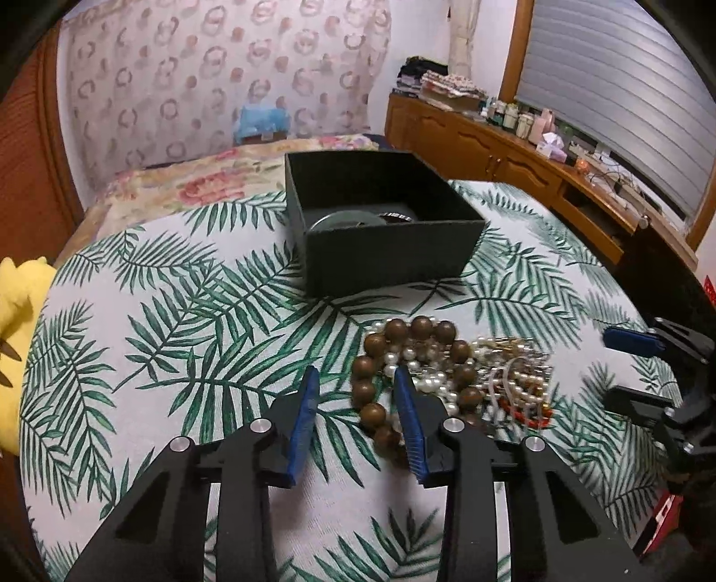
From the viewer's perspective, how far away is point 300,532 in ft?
0.314

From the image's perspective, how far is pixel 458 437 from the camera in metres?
0.070

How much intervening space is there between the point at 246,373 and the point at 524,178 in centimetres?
140.5

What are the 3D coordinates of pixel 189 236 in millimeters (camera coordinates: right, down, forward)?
(-157, -64, 217)

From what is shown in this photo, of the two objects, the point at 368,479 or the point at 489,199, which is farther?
the point at 489,199

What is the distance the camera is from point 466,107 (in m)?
1.297

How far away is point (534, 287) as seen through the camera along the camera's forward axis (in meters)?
0.226

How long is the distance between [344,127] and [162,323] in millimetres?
2118

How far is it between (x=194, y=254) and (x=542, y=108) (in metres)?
1.986

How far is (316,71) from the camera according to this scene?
1391mm

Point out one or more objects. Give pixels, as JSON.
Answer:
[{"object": "brown bead bracelet", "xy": [372, 405]}]

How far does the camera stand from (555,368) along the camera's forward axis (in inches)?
6.71

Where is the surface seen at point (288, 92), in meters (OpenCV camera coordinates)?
(-0.482, -1.485, 1.458)

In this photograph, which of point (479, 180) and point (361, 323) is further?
point (479, 180)

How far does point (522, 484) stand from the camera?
5.3 centimetres

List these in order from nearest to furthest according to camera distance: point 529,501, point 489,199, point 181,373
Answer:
point 529,501 → point 181,373 → point 489,199

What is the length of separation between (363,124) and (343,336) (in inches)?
85.96

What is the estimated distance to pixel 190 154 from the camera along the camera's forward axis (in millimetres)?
1464
